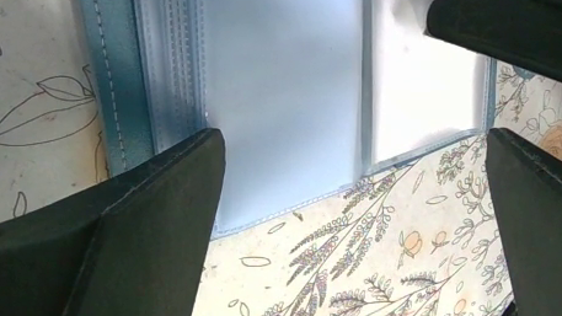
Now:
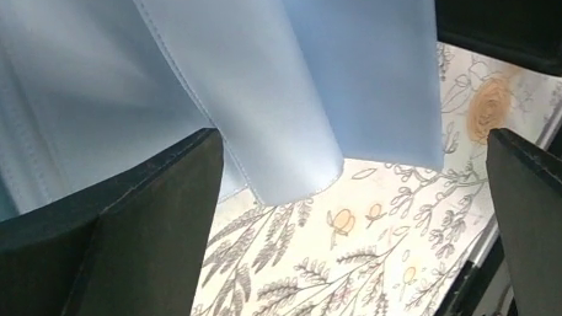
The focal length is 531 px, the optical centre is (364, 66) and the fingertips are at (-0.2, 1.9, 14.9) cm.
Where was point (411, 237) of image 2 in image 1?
[466, 270]
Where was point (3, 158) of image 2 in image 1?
[160, 133]
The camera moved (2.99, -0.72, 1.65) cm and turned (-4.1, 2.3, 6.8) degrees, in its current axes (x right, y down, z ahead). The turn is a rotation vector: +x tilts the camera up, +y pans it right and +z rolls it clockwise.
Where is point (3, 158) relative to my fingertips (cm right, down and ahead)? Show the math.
Match in image 1: (160, 133)
Lens distortion: small
Corrected for the turn = (160, 133) rotated by (4.1, -2.3, -6.8) degrees = (144, 121)
Parallax in x = 144 − 3 = 141 px
Pixels from centre = 144 − 364 = -220 px
Depth = (focal length × move right − pixels from centre × move ahead) / parallax = (531 × 2.99 − (-220) × 1.65) / 141 = (1587.69 − (-363)) / 141 = 1950.69 / 141 = 13.8 cm
Right of the camera = (x − centre x) × depth / focal length = (3 − 364) × 13.8 / 531 = -9.4 cm
Down from the camera = (y − centre y) × depth / focal length = (158 − 66) × 13.8 / 531 = 2.4 cm
From the fingertips = (right, down, depth) − fingertips = (-9.4, 2.4, 13.8) − (-0.2, 1.9, 14.9) = (-9.2, 0.5, -1.1) cm
Would closing now pinch that exact spot? no
